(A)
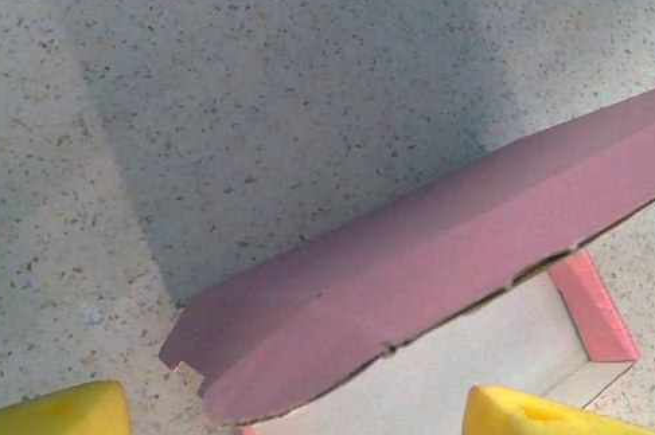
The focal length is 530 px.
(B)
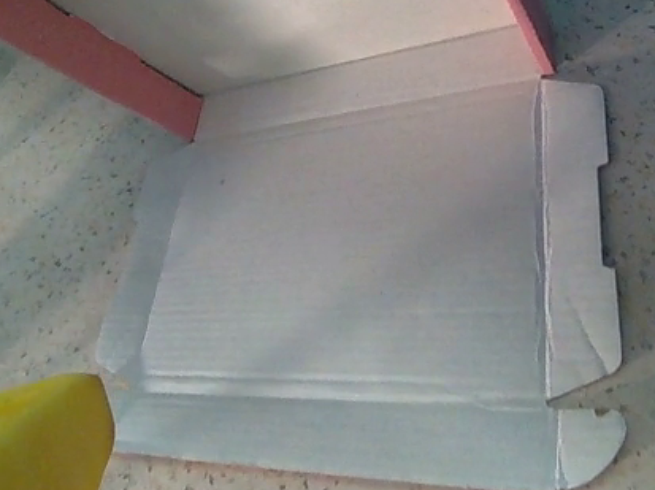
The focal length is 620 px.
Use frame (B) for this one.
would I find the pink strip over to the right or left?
Left
